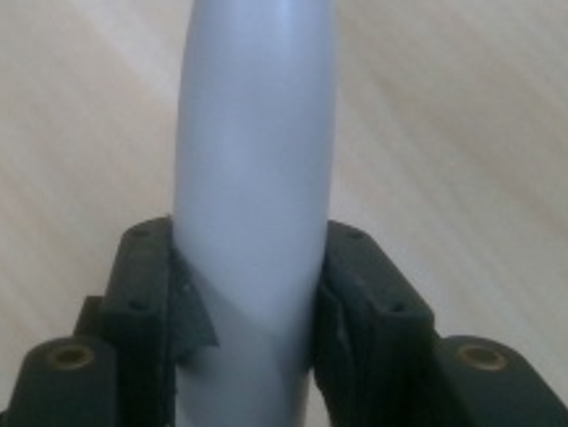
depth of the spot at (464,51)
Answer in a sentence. The spot at (464,51) lies at roughly 8.7 inches from the camera.
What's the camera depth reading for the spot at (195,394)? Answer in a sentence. The distance between the lens and the spot at (195,394) is 3.7 inches.
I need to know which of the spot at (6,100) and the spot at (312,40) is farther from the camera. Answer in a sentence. Of the spot at (6,100) and the spot at (312,40), the camera is farther from the spot at (6,100).
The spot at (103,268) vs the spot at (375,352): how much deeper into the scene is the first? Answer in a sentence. The range offset of the spot at (103,268) beyond the spot at (375,352) is 4.1 inches.
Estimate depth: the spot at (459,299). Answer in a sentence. From where the picture was taken, the spot at (459,299) is about 8.1 inches away.
